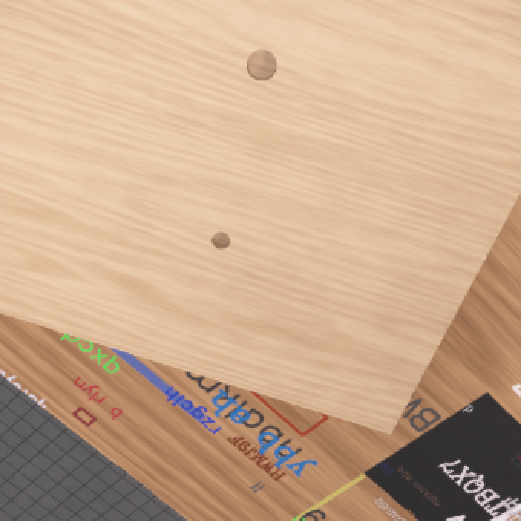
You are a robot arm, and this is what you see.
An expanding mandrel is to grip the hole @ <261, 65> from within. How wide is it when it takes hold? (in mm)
11
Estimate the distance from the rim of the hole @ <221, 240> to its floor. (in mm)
5
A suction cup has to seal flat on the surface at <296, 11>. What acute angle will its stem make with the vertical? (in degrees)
0
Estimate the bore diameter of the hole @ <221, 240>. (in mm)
7
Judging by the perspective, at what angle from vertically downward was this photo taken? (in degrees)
26
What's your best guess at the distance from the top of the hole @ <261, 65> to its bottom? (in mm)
5
